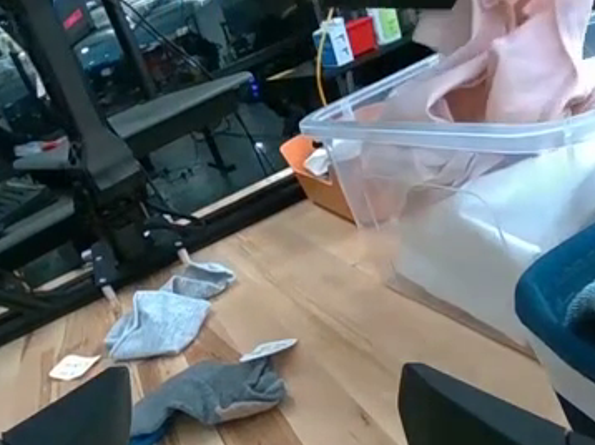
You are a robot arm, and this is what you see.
Gripper-frame vertical error to the grey sock seen at (221, 392)?
A) down: 15cm
B) up: 15cm
=> A
Determine the axial distance between the fingertips and the grey sock seen at (221, 392).
A) 65cm
B) 40cm
C) 25cm
D) 16cm
=> C
Could you work out how far sideways the hand has to go to line up with the white cloth seen at (476, 234)?
A) left: 13cm
B) right: 13cm
=> B
Would the white cloth seen at (476, 234) remain out ahead of the end effector after it moves 9cm forward?
A) No
B) Yes
=> B
Relative to the gripper, is the grey sock seen at (221, 392) on the left?
A) Yes
B) No
=> A
